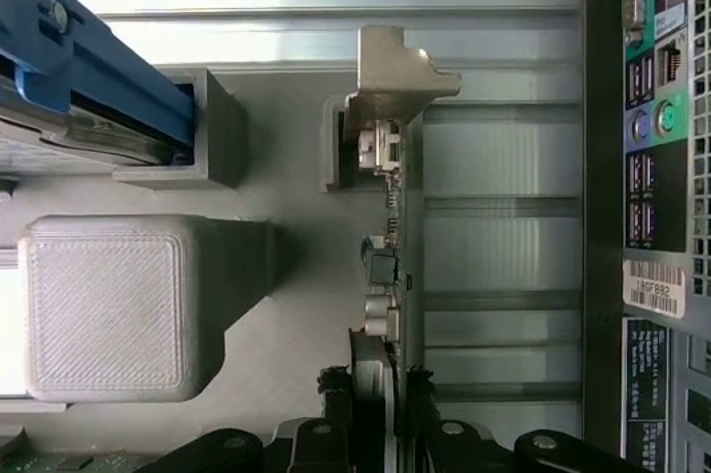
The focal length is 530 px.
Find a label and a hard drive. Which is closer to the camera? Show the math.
Label: pixel (655, 288), depth ≈ 18.5 cm
Hard drive: pixel (0, 131), depth ≈ 11.1 cm
Compare the depths: 11.1 < 18.5
Answer: hard drive
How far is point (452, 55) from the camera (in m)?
0.221
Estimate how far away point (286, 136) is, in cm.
21.9
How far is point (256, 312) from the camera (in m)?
0.220
